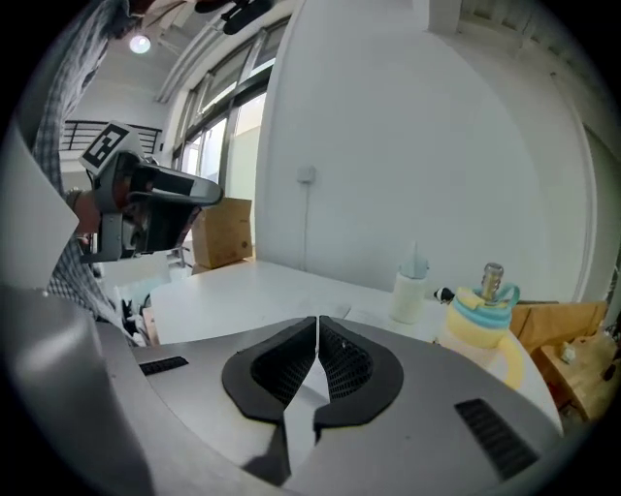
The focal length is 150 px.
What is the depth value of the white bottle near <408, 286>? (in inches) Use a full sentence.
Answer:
The white bottle near <408, 286> sits 12.4 inches from the camera.
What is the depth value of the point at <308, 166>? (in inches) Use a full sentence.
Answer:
The point at <308, 166> sits 28.0 inches from the camera.
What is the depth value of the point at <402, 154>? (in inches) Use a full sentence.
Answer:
The point at <402, 154> sits 20.9 inches from the camera.
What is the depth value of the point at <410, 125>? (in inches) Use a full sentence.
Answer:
The point at <410, 125> sits 19.1 inches from the camera.
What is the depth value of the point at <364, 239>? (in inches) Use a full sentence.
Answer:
The point at <364, 239> sits 26.1 inches from the camera.
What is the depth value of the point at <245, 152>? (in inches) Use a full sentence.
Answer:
The point at <245, 152> sits 54.6 inches from the camera.
